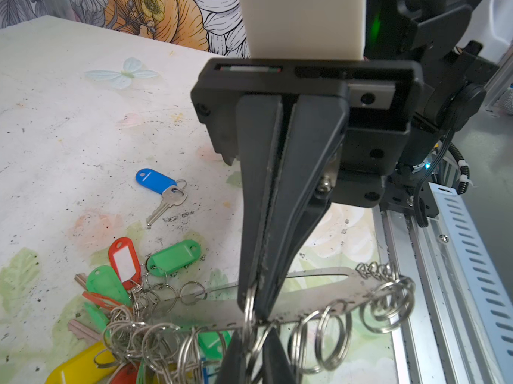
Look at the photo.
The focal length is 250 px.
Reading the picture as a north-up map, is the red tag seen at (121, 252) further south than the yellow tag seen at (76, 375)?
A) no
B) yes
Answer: A
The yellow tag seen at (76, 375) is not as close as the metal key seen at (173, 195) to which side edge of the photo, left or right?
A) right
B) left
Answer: A
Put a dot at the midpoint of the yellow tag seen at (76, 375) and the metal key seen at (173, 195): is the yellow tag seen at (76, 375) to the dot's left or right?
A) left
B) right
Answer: A
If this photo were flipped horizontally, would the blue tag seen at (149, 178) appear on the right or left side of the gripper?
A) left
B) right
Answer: B
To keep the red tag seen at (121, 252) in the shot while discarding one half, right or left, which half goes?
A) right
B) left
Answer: A
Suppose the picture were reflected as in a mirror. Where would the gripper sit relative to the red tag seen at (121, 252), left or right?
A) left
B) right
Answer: A
